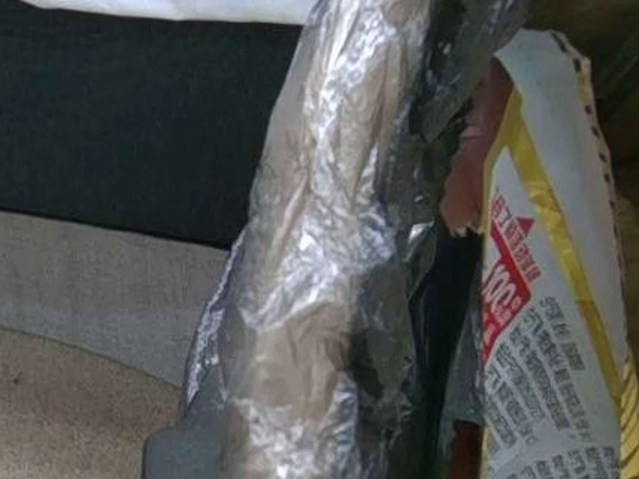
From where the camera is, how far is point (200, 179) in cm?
43.8

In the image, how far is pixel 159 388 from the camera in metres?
0.588

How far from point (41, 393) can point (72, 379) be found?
0.027 m

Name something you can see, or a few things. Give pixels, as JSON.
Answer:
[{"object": "yellow wrapper", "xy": [557, 375]}]

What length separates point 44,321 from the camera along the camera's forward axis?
0.590 metres

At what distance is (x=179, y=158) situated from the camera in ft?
1.424

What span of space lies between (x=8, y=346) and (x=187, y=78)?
29.2 cm

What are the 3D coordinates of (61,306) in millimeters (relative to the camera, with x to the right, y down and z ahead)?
(-213, 41, 581)

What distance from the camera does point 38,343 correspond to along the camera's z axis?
23.40 inches

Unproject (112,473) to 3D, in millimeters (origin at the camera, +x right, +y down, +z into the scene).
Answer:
(-157, 134, 532)

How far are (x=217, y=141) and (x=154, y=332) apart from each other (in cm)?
19.5

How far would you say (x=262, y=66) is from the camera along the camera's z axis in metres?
0.407

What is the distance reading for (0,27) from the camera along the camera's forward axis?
404mm

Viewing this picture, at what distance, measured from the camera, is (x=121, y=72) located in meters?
0.414
